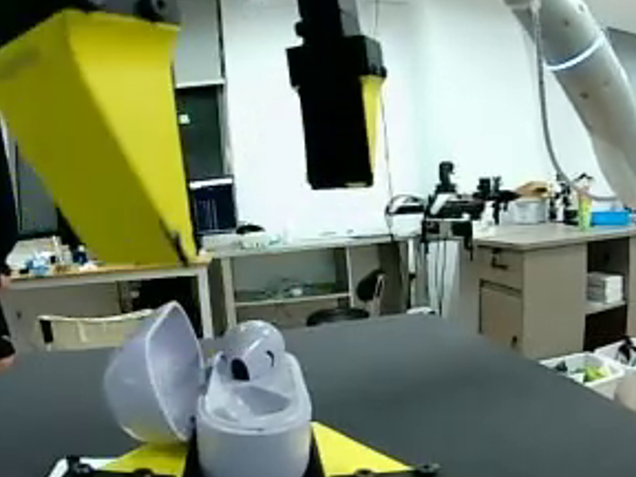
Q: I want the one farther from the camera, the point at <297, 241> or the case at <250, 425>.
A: the point at <297, 241>
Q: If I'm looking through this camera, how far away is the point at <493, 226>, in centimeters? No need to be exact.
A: 217 centimeters
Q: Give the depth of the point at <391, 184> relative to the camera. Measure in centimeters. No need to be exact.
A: 317 centimeters
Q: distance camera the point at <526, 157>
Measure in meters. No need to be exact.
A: 3.11 meters
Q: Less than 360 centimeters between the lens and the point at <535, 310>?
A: yes
